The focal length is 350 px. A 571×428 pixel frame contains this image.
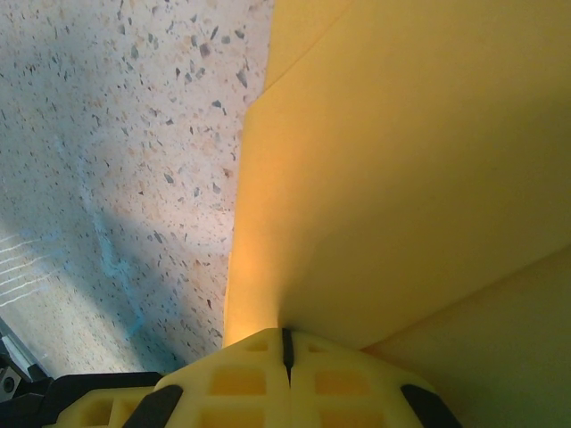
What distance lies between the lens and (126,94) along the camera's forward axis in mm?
103

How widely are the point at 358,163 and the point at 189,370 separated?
2.00 inches

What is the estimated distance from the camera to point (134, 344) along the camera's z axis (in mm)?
178

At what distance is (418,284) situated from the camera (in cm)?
6.2

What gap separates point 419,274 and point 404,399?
0.82 inches

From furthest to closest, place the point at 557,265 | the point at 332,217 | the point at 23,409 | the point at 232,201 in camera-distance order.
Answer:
1. the point at 23,409
2. the point at 232,201
3. the point at 332,217
4. the point at 557,265

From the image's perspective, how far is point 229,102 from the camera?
3.08 inches

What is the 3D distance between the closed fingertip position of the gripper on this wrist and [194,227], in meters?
0.044

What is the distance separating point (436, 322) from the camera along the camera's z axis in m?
0.063

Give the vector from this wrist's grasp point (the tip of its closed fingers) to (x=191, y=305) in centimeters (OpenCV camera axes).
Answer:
(-3.5, -0.4, 3.0)

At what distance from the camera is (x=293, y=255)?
7.9cm

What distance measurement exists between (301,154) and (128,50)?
0.063 metres

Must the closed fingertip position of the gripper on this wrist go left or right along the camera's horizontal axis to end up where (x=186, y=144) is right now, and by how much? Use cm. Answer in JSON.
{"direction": "left", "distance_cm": 2.8}

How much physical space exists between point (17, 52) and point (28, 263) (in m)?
0.191

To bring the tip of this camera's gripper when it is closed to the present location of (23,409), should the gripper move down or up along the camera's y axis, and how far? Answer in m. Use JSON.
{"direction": "down", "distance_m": 0.030}

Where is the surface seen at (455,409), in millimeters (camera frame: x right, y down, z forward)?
(32, 37, 66)

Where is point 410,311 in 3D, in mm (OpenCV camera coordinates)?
(23, 18, 65)

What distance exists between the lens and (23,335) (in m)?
0.445

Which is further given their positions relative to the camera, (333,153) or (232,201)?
(232,201)

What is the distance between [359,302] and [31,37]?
0.498 feet

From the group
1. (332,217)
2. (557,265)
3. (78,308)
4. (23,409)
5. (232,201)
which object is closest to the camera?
(557,265)

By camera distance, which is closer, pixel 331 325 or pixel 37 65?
pixel 331 325

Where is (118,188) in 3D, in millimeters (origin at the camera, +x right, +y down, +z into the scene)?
(-62, -11, 128)

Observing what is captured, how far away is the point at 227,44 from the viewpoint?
7.3 cm

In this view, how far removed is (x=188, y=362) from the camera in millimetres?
142

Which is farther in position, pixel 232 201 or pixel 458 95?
pixel 232 201

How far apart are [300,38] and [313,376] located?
6.2 centimetres
